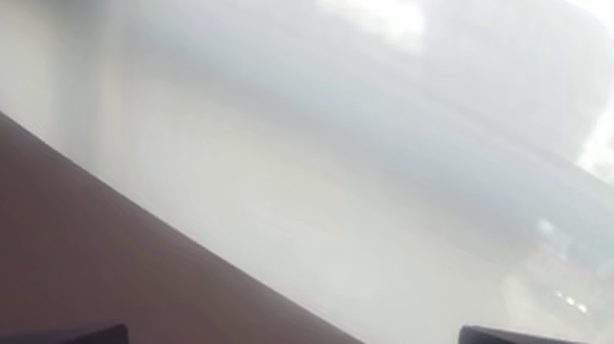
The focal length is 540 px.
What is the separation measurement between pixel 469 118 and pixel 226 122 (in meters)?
0.337

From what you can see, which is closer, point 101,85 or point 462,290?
point 462,290

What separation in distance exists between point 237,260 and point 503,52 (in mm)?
520

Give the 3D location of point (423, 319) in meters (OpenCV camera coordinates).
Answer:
(0.163, 0.204, 0.717)

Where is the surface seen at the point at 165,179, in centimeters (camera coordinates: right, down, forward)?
(-22.9, 1.0, 85.3)

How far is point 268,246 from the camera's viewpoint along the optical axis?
0.800 meters

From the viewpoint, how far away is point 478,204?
0.612 meters

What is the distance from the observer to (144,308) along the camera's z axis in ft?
1.827

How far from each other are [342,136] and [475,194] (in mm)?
178

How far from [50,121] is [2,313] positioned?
53.9 centimetres

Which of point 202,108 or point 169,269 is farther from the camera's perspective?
point 202,108

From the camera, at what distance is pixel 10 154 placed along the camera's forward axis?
2.298 ft

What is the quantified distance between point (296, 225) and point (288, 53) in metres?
0.248

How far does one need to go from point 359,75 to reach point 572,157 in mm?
259

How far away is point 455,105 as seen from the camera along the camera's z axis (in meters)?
0.578

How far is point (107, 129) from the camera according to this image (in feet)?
2.861

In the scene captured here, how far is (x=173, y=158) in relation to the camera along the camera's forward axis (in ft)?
2.711

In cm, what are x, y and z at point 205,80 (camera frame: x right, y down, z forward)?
(-13.9, -12.8, 73.0)

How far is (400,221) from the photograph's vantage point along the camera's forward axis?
67.6 cm

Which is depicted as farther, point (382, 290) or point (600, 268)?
point (382, 290)

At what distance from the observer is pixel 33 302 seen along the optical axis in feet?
1.717
